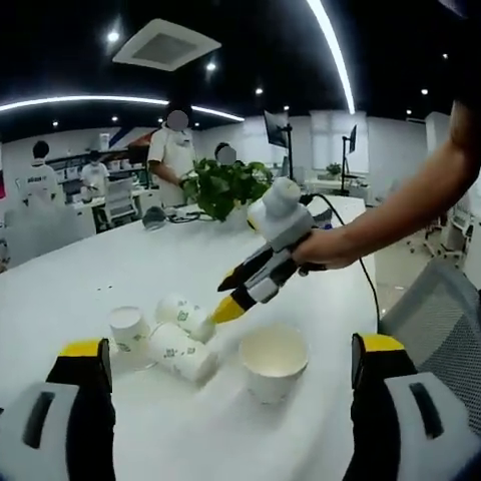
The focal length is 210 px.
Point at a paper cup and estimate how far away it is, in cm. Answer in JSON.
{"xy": [272, 350], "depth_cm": 19.7}
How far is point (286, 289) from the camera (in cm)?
46.9
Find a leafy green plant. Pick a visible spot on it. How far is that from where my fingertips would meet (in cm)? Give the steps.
Where the fingertips would meet: at (225, 321), depth ~ 12.4 cm
Leafy green plant: at (220, 187), depth ~ 76.6 cm
Ahead = object depth - fingertip depth = 76.6 - 12.4 = 64.2 cm
Right of the fingertips ~ -3.0 cm
Down from the fingertips ~ -24.3 cm
Straight-line distance = sqrt(ahead**2 + right**2 + down**2) = sqrt(64.2**2 + (-3.0)**2 + (-24.3)**2) = 68.7 cm
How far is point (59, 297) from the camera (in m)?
0.432
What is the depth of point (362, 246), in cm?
22.8
